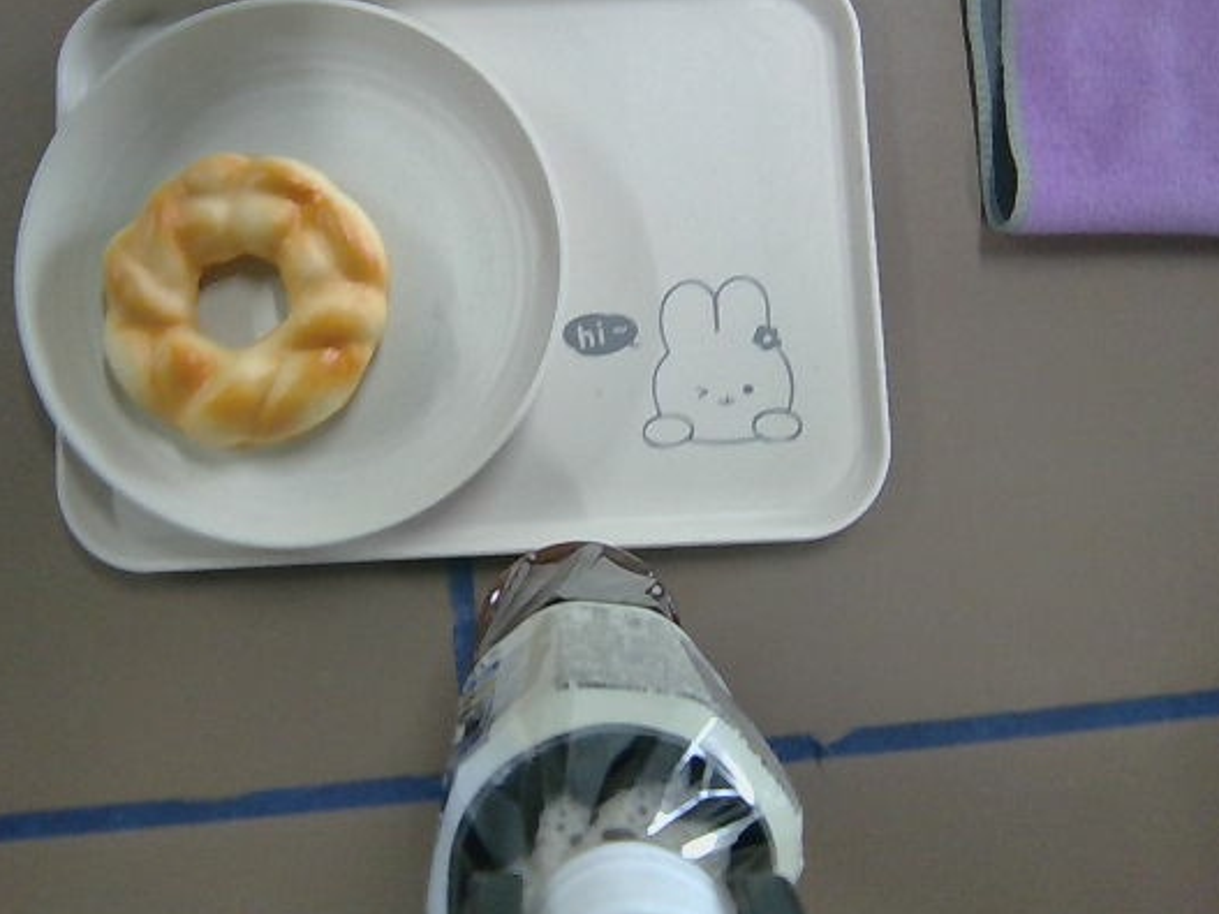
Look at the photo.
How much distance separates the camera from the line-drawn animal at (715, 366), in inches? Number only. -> 16
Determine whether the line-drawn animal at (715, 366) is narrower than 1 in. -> No
